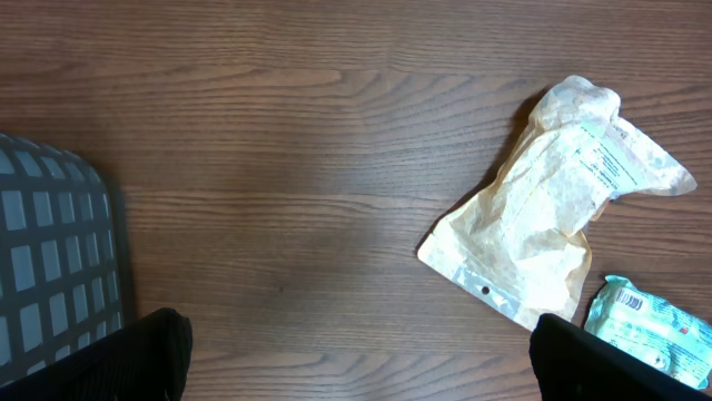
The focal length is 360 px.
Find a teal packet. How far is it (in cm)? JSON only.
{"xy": [634, 321], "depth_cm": 34.8}
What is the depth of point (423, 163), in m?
0.363
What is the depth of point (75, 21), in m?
0.354
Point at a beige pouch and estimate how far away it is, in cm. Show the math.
Location: (507, 248)
Edge pixels: (475, 295), (633, 127)
Span in pixels = √((633 − 475)² + (295 − 127)²) = 231 px
Physical span ≈ 21.0 cm
Depth = focal length × physical span / span in pixels = 360 × 21.0 / 231 = 32.7 cm
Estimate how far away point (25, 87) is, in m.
0.355
